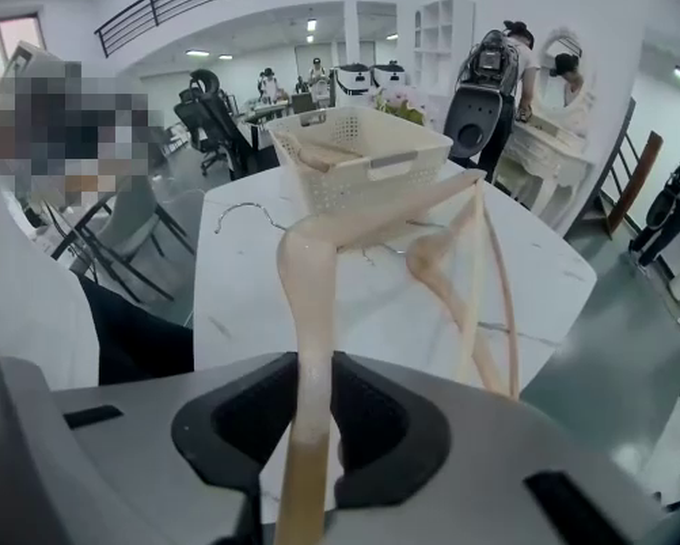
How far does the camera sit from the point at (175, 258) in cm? ~136.6 cm.
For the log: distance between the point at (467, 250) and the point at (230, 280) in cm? ~40.3 cm.
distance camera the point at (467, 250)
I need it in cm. ~32.4 cm.
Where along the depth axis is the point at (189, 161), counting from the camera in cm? ~278.9 cm.
